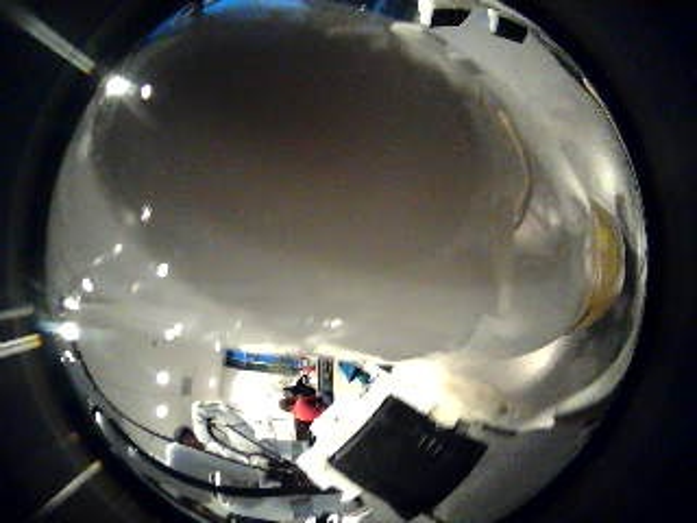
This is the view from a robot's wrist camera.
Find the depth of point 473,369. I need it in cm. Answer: 14.3cm
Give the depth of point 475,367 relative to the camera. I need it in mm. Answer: 142mm
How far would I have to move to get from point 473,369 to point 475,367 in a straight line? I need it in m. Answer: 0.004m
